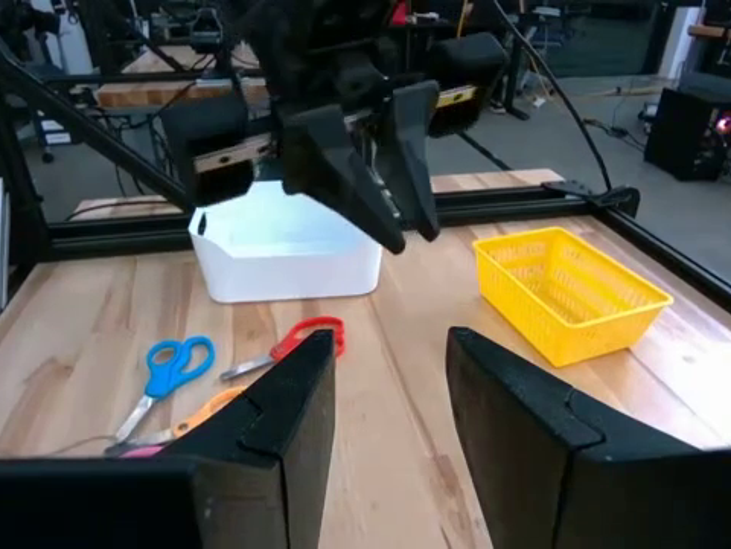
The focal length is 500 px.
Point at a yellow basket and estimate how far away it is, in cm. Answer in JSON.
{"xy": [570, 290], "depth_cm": 51.1}
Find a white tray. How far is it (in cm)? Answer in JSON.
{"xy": [288, 255], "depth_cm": 47.9}
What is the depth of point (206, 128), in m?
0.223
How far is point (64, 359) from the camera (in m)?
0.439
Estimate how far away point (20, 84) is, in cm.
49.4
